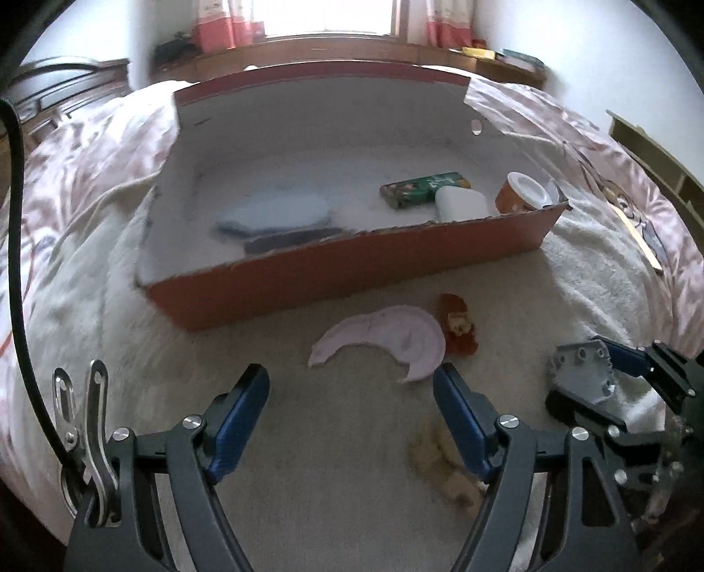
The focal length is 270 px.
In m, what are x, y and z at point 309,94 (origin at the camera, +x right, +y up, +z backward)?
(-0.037, 0.170, -0.180)

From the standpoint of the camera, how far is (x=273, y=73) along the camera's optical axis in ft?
0.503

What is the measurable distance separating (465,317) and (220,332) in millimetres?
133

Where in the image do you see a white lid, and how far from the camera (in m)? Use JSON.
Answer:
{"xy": [524, 192], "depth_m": 0.149}

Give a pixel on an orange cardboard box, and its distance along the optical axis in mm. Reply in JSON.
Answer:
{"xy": [352, 273], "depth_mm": 134}

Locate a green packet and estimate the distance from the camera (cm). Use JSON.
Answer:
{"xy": [423, 187], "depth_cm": 18.9}

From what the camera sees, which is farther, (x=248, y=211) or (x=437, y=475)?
(x=248, y=211)

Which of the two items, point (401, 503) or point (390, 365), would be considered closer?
point (401, 503)

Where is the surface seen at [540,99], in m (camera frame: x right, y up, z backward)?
(0.606, 0.633, -0.537)

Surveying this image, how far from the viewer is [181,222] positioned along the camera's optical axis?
6.14 inches

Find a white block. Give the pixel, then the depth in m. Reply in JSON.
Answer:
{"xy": [460, 203], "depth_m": 0.173}

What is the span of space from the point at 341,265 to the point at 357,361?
0.048 meters

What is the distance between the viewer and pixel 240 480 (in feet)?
0.321

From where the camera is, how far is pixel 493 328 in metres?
0.147

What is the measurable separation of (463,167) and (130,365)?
317mm

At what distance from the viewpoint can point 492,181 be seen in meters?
0.223

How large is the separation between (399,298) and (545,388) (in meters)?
0.109

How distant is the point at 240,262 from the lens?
0.102 metres

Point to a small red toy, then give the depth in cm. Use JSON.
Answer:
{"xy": [460, 326], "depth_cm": 13.2}

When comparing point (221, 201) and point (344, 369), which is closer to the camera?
point (344, 369)

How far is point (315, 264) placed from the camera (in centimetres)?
11.8

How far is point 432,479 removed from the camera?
0.326 ft
